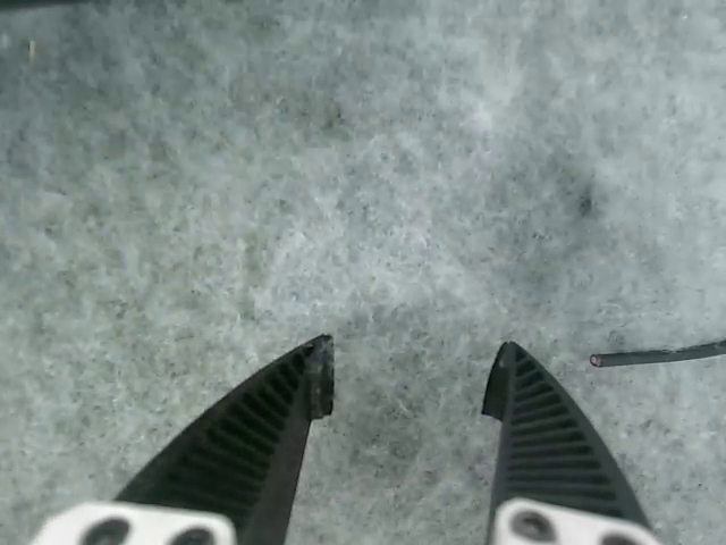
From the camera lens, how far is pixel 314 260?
138 mm

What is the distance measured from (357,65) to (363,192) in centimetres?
3.3

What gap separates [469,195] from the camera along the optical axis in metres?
0.145

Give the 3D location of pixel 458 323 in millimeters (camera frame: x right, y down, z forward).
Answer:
(25, 15, 149)

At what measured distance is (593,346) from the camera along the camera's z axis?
0.159 metres

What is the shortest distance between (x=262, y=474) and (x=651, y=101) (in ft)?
0.484

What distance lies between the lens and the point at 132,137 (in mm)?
125

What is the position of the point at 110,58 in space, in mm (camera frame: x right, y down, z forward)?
(-62, -51, 122)

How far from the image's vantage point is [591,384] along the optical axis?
0.527 feet

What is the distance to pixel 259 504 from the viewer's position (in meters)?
0.082

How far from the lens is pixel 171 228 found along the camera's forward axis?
0.425 feet

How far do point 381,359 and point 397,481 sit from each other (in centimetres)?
3.8

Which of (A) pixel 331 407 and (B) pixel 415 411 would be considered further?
(B) pixel 415 411

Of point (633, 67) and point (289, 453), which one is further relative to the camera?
point (633, 67)

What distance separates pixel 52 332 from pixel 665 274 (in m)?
0.175

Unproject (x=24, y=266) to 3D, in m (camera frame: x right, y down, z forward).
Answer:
(-0.084, -0.002, 0.124)

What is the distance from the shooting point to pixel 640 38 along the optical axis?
14.9 cm

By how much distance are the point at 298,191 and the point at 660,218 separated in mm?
111

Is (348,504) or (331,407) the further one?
(348,504)

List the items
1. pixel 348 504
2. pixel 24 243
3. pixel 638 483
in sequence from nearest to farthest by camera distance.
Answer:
pixel 24 243 → pixel 348 504 → pixel 638 483

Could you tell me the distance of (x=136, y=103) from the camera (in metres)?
0.124

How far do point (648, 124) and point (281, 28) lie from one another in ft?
0.358

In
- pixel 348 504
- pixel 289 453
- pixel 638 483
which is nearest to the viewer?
pixel 289 453
